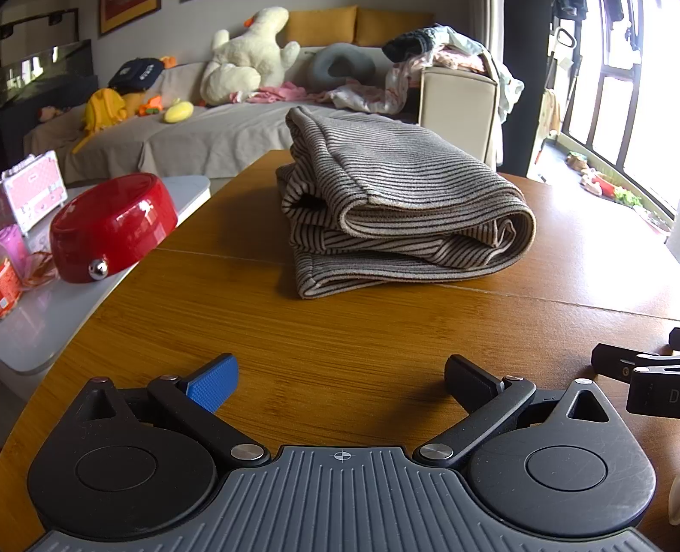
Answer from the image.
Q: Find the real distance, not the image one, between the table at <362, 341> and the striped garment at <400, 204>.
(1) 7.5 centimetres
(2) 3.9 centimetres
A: 1
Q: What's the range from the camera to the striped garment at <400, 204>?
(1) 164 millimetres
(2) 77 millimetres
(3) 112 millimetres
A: 1
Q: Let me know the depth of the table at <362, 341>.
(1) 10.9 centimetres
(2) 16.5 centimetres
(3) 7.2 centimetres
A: 2
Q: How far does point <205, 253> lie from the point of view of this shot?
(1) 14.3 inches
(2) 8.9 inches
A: 2
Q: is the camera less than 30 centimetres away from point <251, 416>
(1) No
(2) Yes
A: 2
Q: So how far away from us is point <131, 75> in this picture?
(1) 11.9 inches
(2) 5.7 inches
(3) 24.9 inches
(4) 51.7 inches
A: 4
